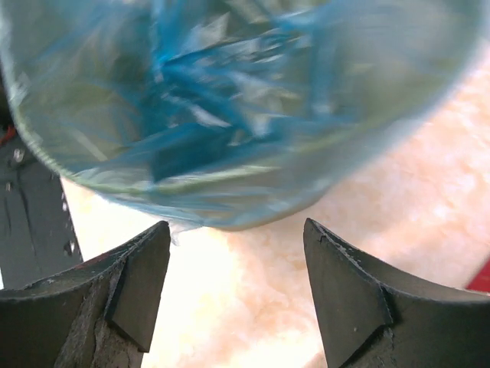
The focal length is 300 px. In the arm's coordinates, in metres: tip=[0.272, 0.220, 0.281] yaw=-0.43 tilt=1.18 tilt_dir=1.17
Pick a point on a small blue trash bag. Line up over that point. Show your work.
Small blue trash bag: at (204, 113)
Where the gripper would land: (255, 262)
Offset right in the image: about -0.027 m
Offset up in the image: about 0.088 m
Image right, in the arm's axes = (cos(yaw), sin(yaw)) = (cos(-0.43), sin(-0.43)) = (0.909, -0.417)
Image up, in the arm's axes = (-sin(yaw), cos(yaw)) = (0.417, 0.909)
Move = offset right * image right + offset up * image up = -0.027 * (0.909, -0.417) + 0.088 * (0.417, 0.909) = (0.012, 0.091) m
New position = tip + move = (0.272, 0.220) + (0.012, 0.091) = (0.284, 0.311) m
Length of the move = sqrt(0.012^2 + 0.091^2) = 0.092 m
Lined up to begin with (within 0.02 m)? 0.092 >= 0.02, so no
